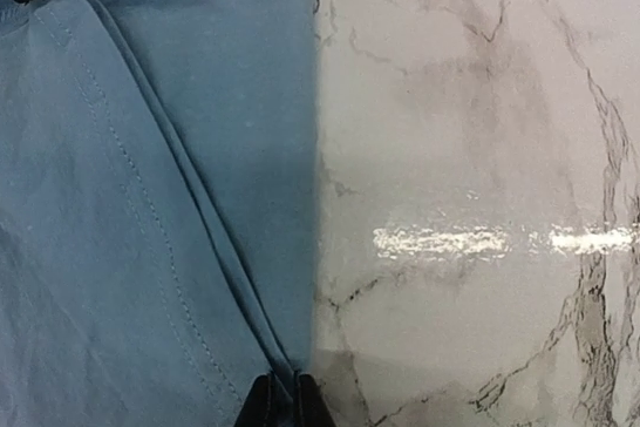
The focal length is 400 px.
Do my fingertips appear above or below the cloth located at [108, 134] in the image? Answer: The fingertips appear below the cloth located at [108, 134] in the image.
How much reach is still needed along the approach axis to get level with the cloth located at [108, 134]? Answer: That'd be 5 centimeters.
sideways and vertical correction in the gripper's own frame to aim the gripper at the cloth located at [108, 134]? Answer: Go 6 centimeters to the left and 5 centimeters up.
